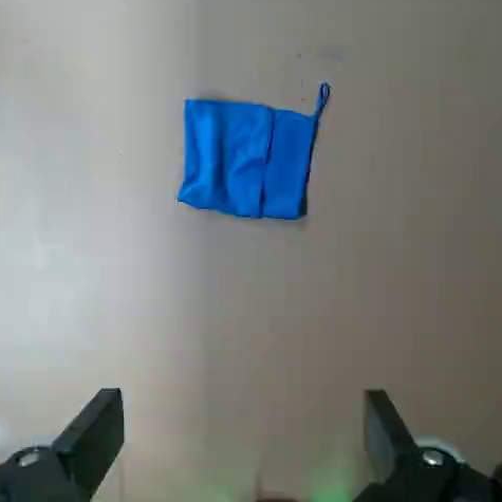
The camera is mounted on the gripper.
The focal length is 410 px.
Measured only along the gripper's pointing direction, how far away from the fingertips is the blue cloth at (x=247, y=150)? Use cm. -> 41.5 cm.
vertical offset of the blue cloth from the tool axis in the tool frame? Use cm. -> Up by 14.2 cm.
